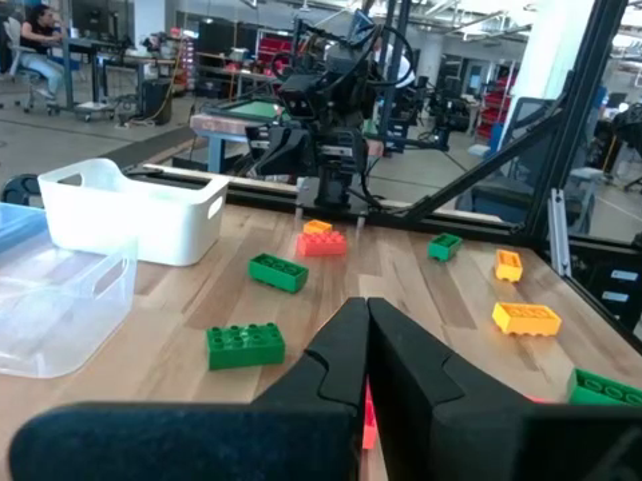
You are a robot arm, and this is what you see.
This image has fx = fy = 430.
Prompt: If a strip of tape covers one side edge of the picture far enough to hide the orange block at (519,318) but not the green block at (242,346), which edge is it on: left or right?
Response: Right.

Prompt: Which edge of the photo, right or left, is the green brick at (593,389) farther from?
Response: Left.

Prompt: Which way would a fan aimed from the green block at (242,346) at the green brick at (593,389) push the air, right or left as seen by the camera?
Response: Right.

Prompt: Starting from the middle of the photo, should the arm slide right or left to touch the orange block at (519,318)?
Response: Right.

